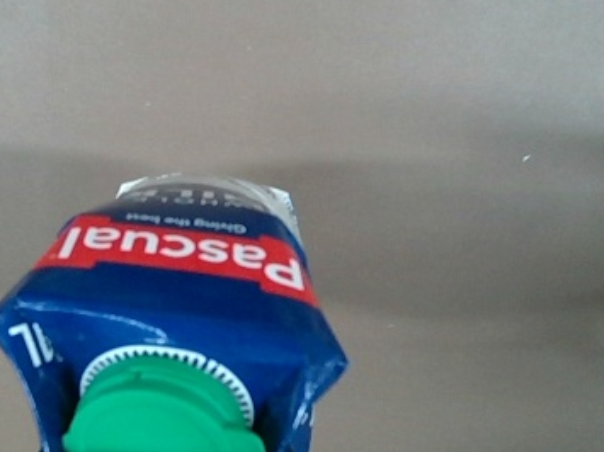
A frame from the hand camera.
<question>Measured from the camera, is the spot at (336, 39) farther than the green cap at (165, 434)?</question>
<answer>Yes.</answer>
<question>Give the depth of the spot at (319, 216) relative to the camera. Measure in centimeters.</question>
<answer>42.9 centimeters.</answer>
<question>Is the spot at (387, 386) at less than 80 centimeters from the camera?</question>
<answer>Yes.</answer>
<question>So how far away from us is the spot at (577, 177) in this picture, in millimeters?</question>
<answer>445 millimeters.</answer>
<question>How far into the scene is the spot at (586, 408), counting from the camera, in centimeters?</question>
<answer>49.2 centimeters.</answer>
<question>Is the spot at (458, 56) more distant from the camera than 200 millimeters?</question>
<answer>Yes.</answer>
